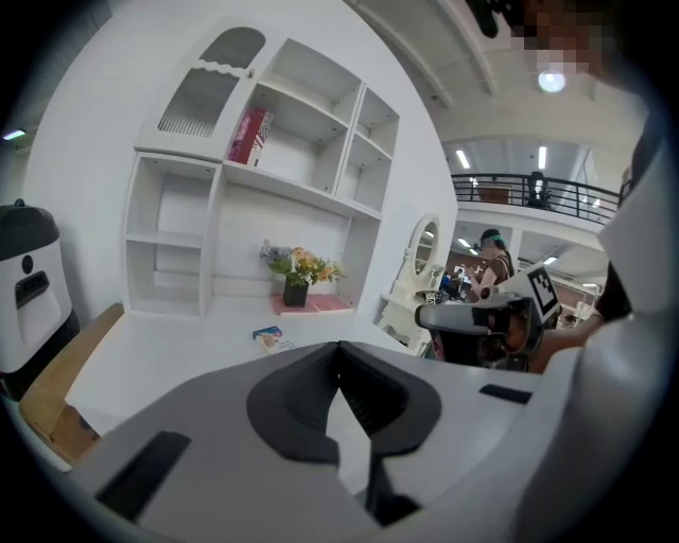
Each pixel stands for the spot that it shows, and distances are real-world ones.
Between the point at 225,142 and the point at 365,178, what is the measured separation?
726mm

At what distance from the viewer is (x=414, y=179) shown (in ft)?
3.991

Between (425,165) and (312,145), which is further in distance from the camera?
(425,165)

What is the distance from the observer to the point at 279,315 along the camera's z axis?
0.632 meters

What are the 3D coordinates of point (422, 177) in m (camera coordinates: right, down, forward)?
(0.808, -0.847, 1.280)

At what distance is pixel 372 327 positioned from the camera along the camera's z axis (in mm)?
727

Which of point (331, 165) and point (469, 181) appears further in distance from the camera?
point (469, 181)

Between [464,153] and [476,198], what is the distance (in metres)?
1.423

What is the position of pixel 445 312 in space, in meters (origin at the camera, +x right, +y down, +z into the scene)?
(0.107, 0.044, 0.137)

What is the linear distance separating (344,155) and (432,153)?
55.44 inches

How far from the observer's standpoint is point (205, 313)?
1.507 ft

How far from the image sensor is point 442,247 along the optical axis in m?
1.851

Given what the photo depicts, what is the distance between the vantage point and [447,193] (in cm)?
164.2

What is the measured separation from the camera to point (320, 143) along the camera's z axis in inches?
27.12

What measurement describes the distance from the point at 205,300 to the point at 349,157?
95.7 centimetres

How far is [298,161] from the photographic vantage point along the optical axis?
0.689 m

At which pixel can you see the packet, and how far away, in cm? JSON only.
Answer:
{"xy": [267, 337], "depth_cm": 45.1}

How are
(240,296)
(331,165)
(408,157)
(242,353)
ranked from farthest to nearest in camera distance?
(408,157) > (240,296) > (331,165) > (242,353)
